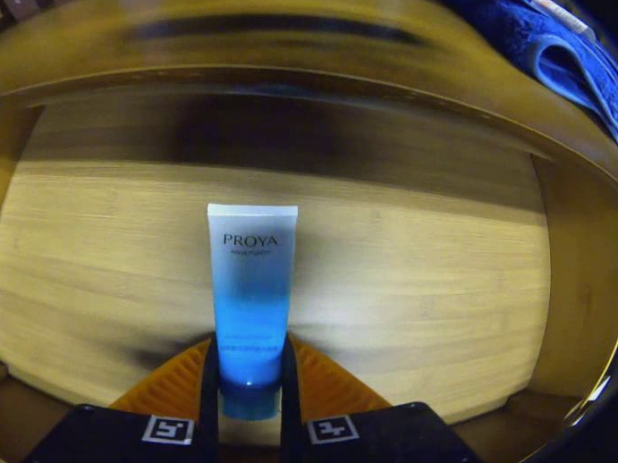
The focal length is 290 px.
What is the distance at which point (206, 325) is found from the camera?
15.0cm

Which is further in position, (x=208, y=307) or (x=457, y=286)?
(x=457, y=286)

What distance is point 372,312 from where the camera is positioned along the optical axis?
0.543 feet

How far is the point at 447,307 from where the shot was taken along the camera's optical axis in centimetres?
17.5

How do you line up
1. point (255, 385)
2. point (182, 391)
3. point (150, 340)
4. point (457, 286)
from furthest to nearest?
point (457, 286), point (150, 340), point (255, 385), point (182, 391)

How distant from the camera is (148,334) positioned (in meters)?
0.145

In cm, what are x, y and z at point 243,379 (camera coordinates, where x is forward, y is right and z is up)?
(11.4, -2.6, -7.7)

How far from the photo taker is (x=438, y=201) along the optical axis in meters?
0.189

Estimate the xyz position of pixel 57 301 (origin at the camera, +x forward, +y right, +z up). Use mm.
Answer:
(138, -165, -57)

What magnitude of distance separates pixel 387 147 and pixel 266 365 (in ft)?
0.546

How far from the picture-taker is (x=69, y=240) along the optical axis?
5.87 inches

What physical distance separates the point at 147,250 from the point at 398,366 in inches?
6.96

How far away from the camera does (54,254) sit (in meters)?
0.145

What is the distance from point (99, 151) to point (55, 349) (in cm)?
16.8

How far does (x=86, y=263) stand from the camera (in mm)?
149

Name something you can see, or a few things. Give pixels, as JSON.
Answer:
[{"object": "open wooden drawer", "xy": [104, 271]}, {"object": "blue cosmetic tube", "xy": [251, 298]}]

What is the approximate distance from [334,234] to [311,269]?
2.7cm

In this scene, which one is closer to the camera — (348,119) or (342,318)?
(342,318)
